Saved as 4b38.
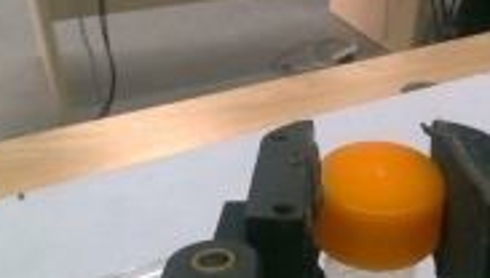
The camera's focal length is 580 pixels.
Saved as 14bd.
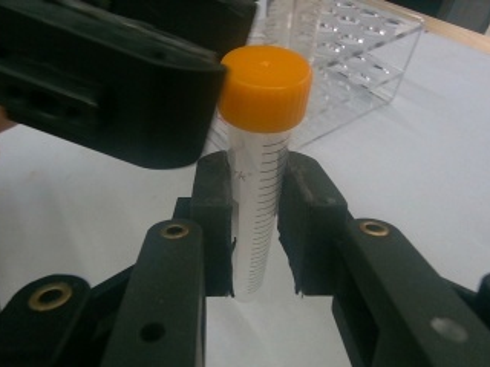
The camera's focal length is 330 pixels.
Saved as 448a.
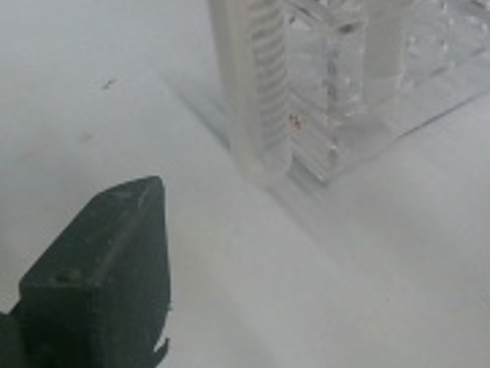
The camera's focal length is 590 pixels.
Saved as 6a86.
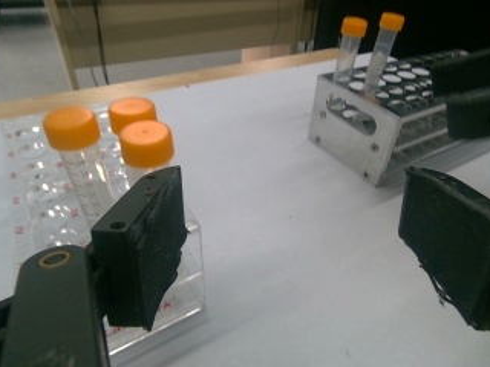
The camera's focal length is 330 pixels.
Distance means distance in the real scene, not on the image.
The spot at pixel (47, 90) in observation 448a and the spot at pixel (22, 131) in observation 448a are 32 mm apart.
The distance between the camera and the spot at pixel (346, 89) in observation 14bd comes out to 287 mm.
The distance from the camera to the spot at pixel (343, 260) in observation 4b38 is 88 mm.
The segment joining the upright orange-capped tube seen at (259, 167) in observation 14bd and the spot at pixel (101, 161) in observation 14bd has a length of 202 mm.
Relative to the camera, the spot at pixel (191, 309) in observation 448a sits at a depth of 206 mm.
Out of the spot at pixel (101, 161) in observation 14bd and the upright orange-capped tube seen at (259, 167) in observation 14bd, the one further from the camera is the spot at pixel (101, 161) in observation 14bd.
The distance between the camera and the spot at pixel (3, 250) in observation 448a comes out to 236 mm.
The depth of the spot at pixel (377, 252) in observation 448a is 215 mm.
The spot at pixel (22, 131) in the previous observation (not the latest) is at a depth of 288 mm.
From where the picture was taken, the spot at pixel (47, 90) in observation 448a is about 310 mm away.
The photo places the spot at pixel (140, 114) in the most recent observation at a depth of 148 mm.
